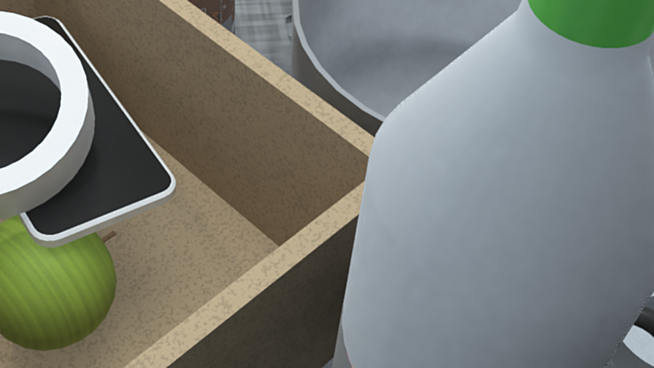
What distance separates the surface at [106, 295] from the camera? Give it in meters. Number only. 0.445
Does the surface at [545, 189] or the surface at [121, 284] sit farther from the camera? surface at [121, 284]
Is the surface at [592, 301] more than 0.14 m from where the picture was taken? yep
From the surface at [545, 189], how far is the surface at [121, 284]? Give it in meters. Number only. 0.326
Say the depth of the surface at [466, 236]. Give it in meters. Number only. 0.228
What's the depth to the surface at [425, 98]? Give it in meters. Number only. 0.245
